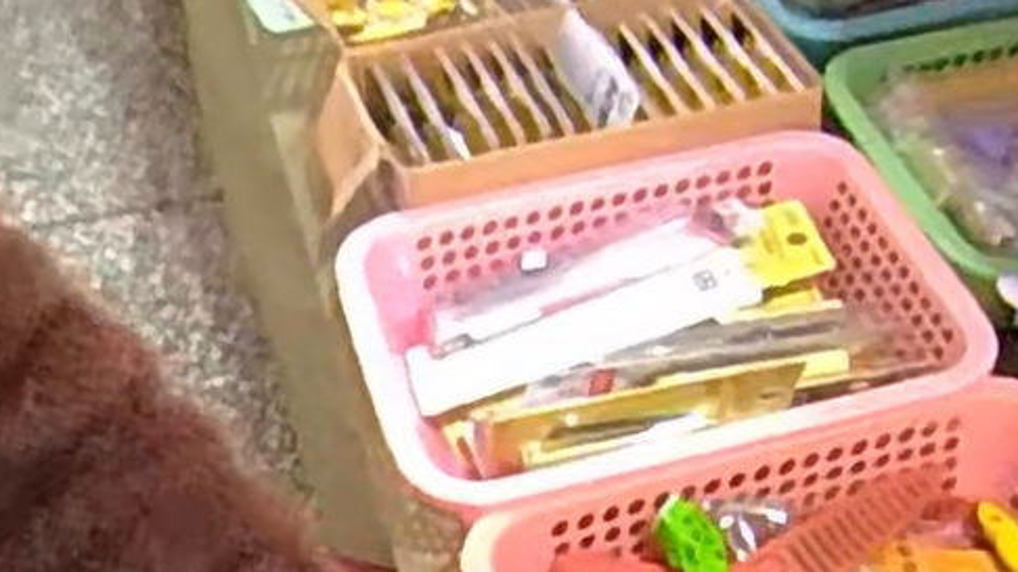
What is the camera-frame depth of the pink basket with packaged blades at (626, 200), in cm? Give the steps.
Opposite edges: (364, 392), (931, 242)
Actual size across the view ≈ 31.6 cm
Apparent size = sqrt((931 - 364)^2 + (392 - 242)^2) = 587 px
Focal length ≈ 1400 px
Distance from the camera = focal length * actual size / apparent size = 1400 * 31.6 / 587 = 75.4 cm
